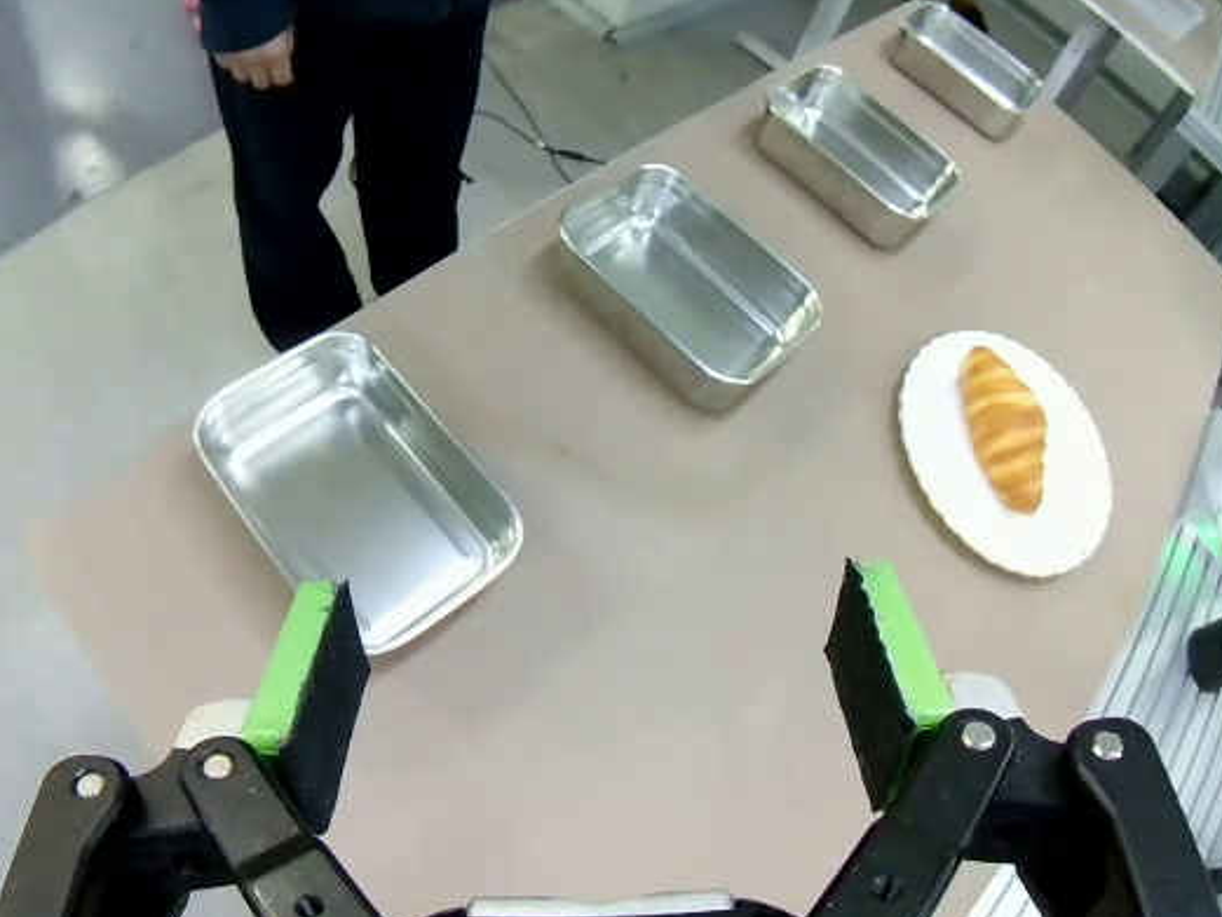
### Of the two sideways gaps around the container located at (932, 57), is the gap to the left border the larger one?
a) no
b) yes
b

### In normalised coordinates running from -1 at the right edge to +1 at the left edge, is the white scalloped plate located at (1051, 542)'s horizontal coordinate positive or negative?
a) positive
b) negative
b

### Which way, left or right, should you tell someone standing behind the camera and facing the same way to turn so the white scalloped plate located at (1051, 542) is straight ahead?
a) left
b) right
b

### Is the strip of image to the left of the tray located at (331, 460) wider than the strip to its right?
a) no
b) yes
a

